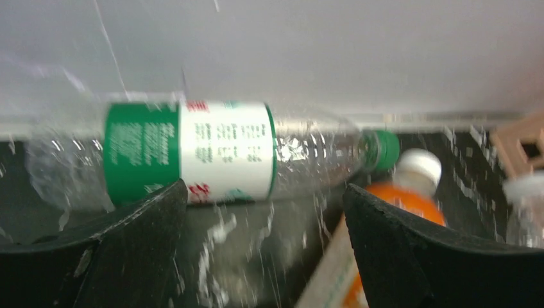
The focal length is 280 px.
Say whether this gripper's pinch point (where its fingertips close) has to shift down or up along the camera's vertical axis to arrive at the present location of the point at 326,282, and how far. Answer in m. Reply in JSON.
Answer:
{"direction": "down", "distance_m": 0.053}

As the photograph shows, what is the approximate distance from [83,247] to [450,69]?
28.0 centimetres

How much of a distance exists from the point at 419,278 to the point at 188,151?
0.384ft

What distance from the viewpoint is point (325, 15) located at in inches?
6.66

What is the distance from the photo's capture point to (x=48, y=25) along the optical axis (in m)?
0.147

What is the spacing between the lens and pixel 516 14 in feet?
0.627

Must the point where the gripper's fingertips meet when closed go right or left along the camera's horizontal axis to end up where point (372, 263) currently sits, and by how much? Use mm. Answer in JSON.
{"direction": "right", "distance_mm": 42}

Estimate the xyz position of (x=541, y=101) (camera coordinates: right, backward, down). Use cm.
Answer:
(30.8, -30.8, -6.2)

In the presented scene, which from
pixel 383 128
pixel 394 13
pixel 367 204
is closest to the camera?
pixel 367 204

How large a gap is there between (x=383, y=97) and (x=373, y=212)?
0.598 ft

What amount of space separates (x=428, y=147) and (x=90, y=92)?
0.293 metres

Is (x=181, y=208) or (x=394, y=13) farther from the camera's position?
(x=394, y=13)

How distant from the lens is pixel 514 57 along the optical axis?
233mm

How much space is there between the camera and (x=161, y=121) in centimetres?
14.6

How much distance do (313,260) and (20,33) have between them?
0.224 meters

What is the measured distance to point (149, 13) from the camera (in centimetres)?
15.1

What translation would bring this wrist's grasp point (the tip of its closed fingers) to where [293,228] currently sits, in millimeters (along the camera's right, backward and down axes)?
(21, -54, 34)

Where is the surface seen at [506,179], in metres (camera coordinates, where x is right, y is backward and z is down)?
(0.236, -0.270, 0.022)

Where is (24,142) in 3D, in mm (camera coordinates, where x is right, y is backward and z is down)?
(-163, -183, -10)

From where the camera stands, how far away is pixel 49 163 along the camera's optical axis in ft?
0.454

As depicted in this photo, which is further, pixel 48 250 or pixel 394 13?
pixel 394 13

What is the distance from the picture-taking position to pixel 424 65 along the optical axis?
0.225 m

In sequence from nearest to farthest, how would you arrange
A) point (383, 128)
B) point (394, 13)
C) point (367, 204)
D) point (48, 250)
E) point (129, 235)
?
point (48, 250) → point (129, 235) → point (367, 204) → point (394, 13) → point (383, 128)

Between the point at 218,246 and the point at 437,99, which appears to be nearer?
the point at 218,246

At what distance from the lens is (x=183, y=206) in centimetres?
14.7

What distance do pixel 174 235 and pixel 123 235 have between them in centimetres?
4.7

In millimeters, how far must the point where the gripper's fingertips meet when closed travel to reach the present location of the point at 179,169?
46
